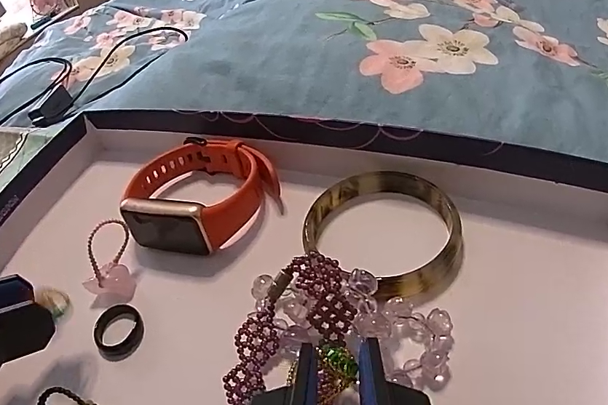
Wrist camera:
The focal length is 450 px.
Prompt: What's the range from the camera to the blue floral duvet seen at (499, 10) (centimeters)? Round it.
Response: 54

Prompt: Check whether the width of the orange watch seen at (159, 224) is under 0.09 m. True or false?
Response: true

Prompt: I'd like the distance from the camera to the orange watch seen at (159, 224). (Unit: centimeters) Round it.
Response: 18

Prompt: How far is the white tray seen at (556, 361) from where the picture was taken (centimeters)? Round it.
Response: 13

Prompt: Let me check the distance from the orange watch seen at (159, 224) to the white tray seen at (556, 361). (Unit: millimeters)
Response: 160

